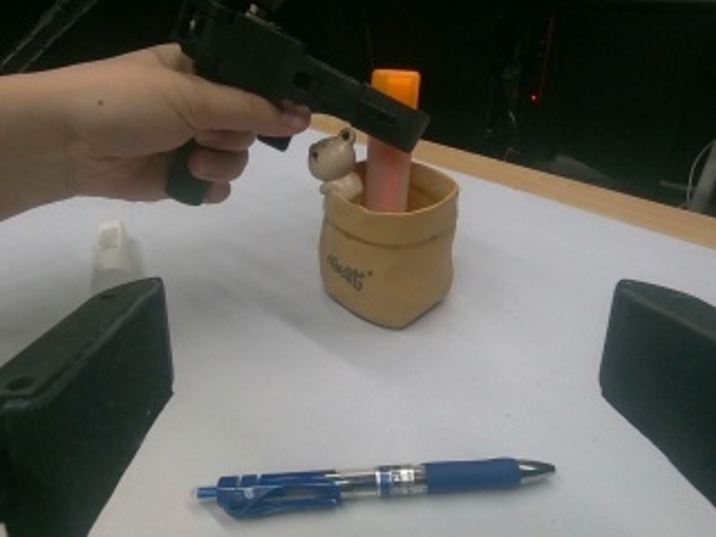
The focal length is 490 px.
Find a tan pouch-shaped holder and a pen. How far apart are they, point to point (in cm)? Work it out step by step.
Tan pouch-shaped holder: at (390, 269), depth ≈ 26.4 cm
Pen: at (383, 482), depth ≈ 19.7 cm
Difference in the image plane ≈ 8.7 cm
Depth difference = 26.4 - 19.7 = 6.7 cm
Distance = √(difference in the image plane² + depth difference²) = √(8.7² + 6.7²) = 11.0 cm
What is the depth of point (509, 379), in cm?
25.2
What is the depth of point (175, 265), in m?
0.361
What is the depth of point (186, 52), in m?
0.232
